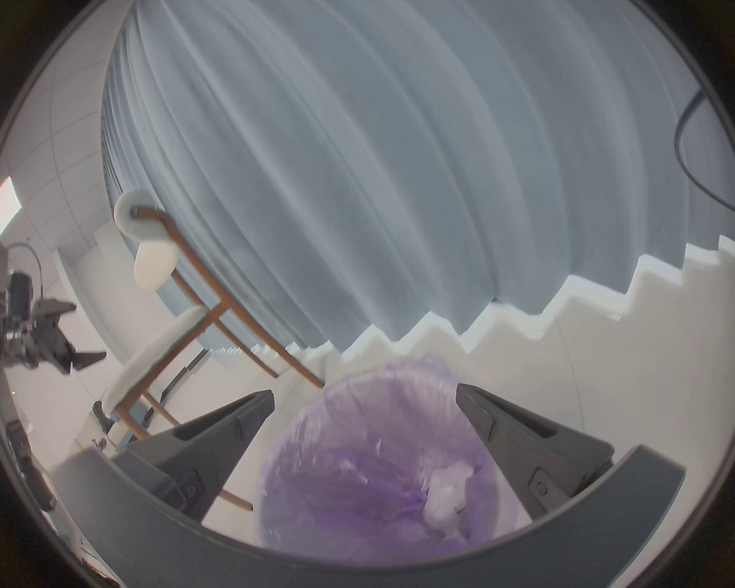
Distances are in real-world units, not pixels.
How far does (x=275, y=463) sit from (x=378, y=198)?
48.8cm

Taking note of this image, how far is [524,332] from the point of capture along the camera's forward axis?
1.180 ft

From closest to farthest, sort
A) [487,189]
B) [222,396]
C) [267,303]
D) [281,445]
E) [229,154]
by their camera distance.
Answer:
[281,445]
[487,189]
[229,154]
[267,303]
[222,396]

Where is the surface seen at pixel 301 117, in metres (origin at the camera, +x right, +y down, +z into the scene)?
(-0.143, -0.382, 0.332)

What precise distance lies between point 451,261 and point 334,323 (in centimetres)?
40.1

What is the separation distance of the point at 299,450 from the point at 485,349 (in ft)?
1.317

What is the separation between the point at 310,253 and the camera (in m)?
0.558

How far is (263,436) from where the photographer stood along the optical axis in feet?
1.784

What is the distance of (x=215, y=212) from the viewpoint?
50.5 cm

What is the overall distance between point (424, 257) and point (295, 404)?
60.9 centimetres

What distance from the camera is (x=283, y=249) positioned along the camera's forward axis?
1.722 ft

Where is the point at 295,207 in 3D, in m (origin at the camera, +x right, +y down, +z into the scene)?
(-0.156, -0.188, 0.399)

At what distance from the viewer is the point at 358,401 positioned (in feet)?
0.637

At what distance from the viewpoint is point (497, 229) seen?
0.317 meters

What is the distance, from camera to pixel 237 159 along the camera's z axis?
1.389 feet

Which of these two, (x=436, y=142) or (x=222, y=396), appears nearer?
(x=436, y=142)

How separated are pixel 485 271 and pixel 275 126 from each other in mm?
553

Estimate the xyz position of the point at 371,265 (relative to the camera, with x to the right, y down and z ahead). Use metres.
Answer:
(0.010, -0.066, 0.462)

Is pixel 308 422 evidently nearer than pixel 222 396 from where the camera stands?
Yes

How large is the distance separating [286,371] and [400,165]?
85.6cm

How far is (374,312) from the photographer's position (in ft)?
1.689

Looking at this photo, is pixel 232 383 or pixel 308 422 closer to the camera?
pixel 308 422

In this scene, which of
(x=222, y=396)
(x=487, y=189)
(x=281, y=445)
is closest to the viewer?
(x=281, y=445)
